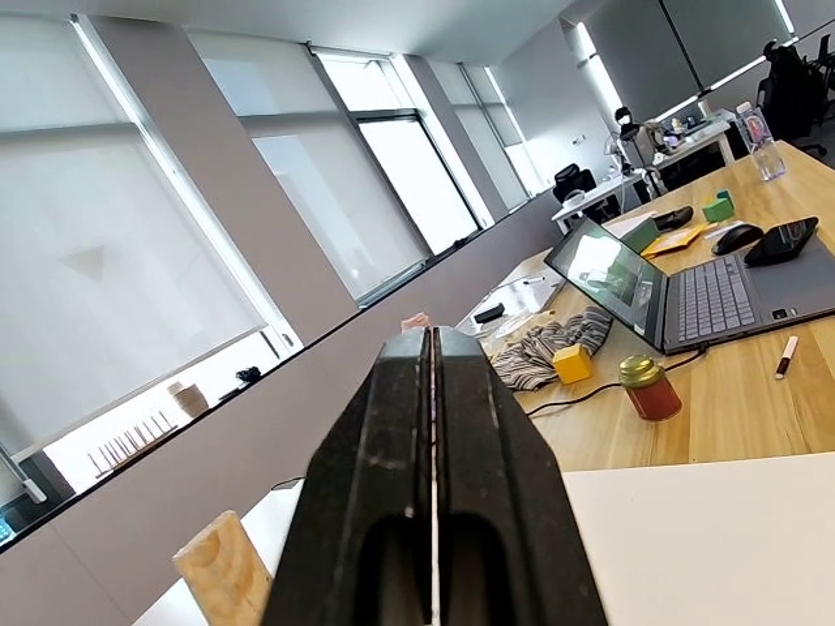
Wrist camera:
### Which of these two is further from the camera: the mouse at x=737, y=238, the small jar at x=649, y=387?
The mouse.

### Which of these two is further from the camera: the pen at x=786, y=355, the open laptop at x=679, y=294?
The open laptop.

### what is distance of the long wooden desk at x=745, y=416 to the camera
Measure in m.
0.436 m.

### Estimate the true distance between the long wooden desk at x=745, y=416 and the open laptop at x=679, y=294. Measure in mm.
390 mm.

